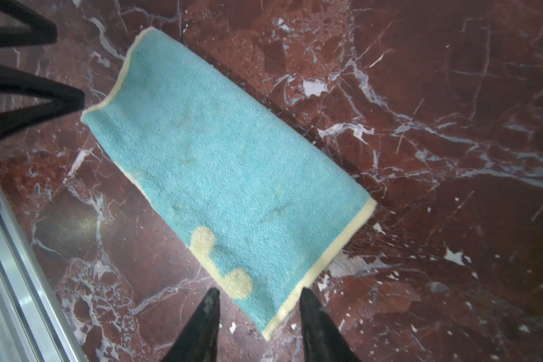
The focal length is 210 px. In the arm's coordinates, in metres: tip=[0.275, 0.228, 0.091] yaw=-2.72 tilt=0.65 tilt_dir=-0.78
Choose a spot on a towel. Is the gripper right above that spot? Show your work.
Towel: pixel (225, 184)
Spot straight below the gripper: (277, 261)
Gap right in the picture ~ -0.043 m
Gap up in the picture ~ 0.055 m
Picture right, in the arm's axes = (cos(yaw), sin(yaw)) = (cos(-2.72), sin(-2.72)) = (-0.912, -0.409)
Picture up, in the arm's axes = (-sin(yaw), cos(yaw)) = (0.409, -0.912)
Move = gap right * picture right + gap up * picture up = -0.043 * (-0.912, -0.409) + 0.055 * (0.409, -0.912) = (0.062, -0.033) m
New position = tip + move = (0.275, 0.228) + (0.062, -0.033) = (0.337, 0.195) m
Distance to move = sqrt(0.062**2 + (-0.033)**2) = 0.070 m
Lined up (within 0.02 m)? 0.070 >= 0.02, so no
